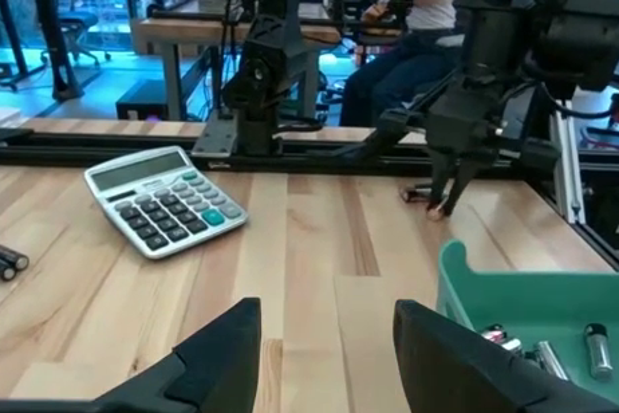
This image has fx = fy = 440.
Turn the picture a full 360 degrees. Is the grey keyed calculator now to the left or right of the silver battery at [596, 330]? -> left
To approach the grey keyed calculator from the side facing the silver battery at [596, 330], do I come in from the right or left, in the camera view? -> right
